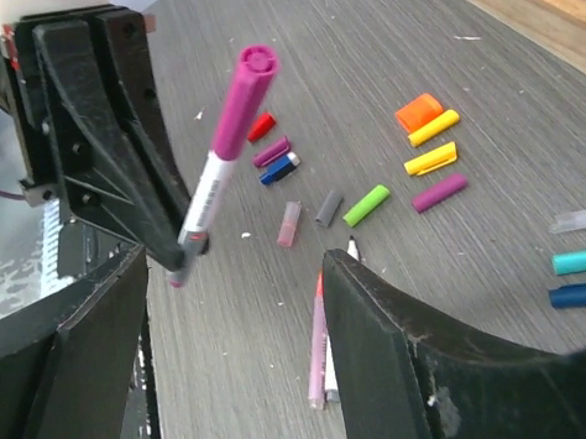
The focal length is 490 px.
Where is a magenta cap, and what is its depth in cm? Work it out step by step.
Position in the image: (256, 69)
Endpoints: (228, 95), (257, 108)
Size in pixels = sqrt((257 - 228)^2 + (108 - 95)^2) = 32 px
True size ≈ 1.0 cm
Depth = focal length * true size / size in pixels = 490 * 1.0 / 32 = 15.3 cm
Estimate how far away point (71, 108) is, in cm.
21.8
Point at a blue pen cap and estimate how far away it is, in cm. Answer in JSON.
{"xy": [584, 261], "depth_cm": 29.6}
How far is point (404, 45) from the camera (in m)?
0.471
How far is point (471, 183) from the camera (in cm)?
36.6
